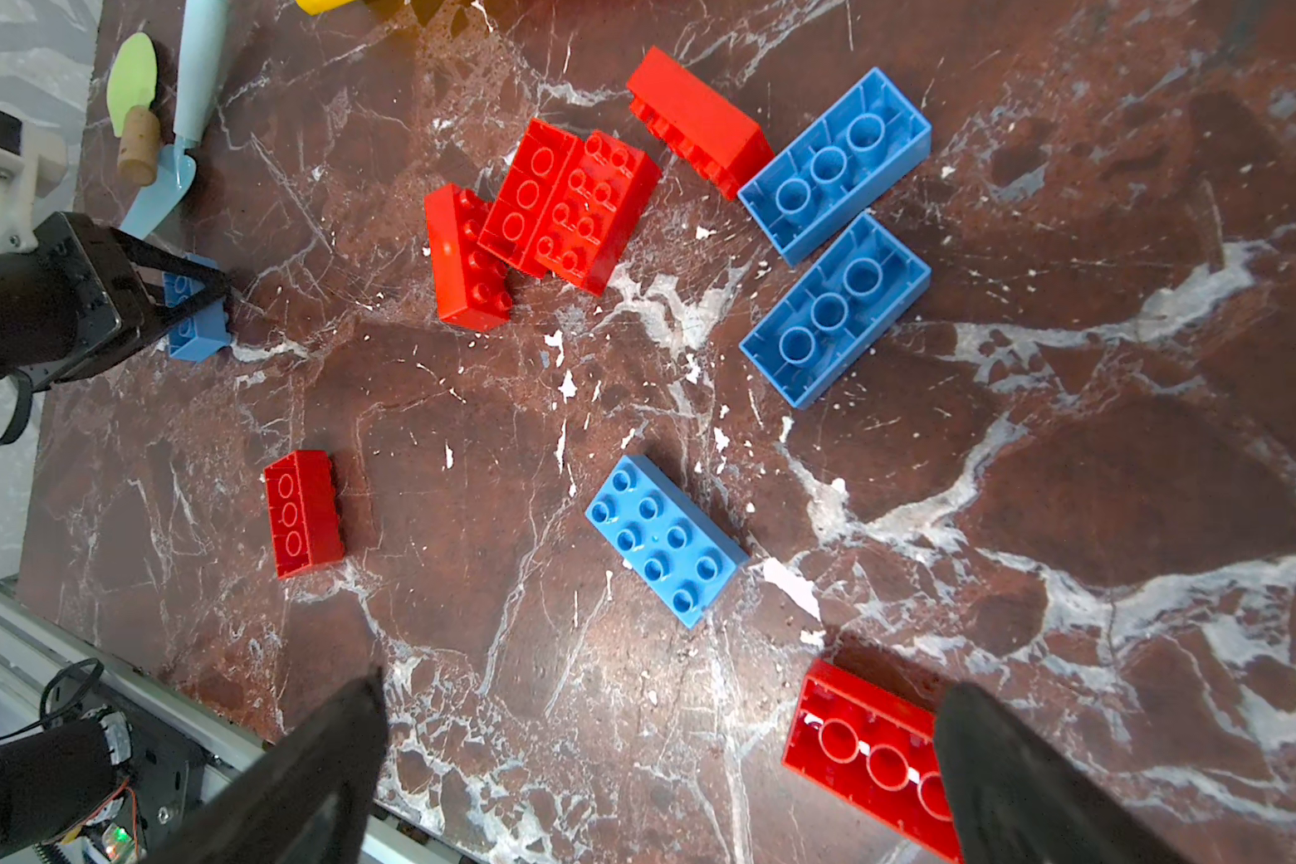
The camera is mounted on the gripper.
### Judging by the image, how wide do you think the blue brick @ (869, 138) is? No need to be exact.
4cm

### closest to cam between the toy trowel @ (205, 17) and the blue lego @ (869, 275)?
The blue lego

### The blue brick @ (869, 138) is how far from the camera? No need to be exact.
21cm

